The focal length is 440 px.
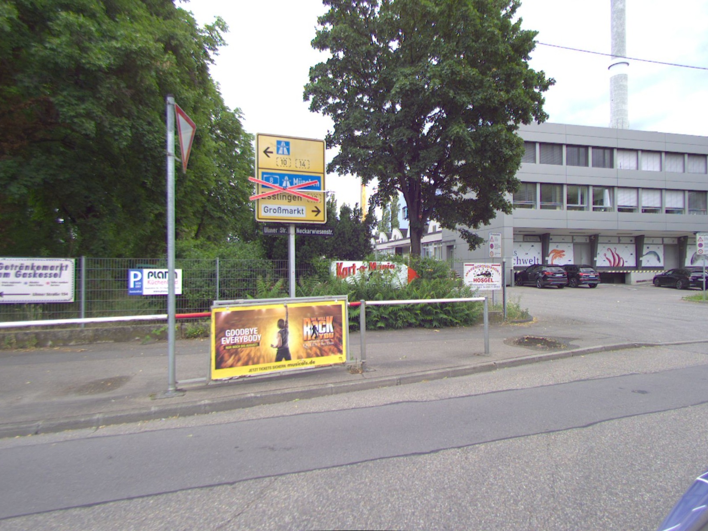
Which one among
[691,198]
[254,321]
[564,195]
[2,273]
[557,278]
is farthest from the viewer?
[691,198]

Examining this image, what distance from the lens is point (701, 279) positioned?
30777 millimetres

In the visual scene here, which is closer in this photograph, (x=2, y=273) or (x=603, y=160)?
(x=2, y=273)

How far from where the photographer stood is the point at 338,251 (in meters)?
10.6

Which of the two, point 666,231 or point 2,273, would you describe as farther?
point 666,231

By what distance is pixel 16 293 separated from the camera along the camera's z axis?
8232mm

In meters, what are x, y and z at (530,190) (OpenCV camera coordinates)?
(14.98, -6.13, 37.02)

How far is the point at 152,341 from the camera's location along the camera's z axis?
8.66 meters

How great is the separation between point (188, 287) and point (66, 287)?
306 cm

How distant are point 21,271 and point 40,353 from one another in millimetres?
1716

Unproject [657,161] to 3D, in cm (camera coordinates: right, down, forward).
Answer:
(2574, -849, 3693)

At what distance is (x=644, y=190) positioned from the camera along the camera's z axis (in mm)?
36532

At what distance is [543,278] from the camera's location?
102ft

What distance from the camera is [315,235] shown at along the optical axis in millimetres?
9848

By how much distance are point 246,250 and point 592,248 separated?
36.9 meters

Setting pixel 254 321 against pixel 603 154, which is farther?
pixel 603 154

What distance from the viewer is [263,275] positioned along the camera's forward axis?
390 inches

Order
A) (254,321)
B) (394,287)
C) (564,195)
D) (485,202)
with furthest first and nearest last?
(564,195) > (485,202) > (394,287) > (254,321)

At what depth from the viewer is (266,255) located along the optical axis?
34.3 ft

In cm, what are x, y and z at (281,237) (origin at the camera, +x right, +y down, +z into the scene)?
(-171, -62, 1029)

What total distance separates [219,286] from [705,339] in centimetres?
1088

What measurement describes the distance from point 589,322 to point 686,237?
3709 centimetres

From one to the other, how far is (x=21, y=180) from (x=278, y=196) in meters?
5.30
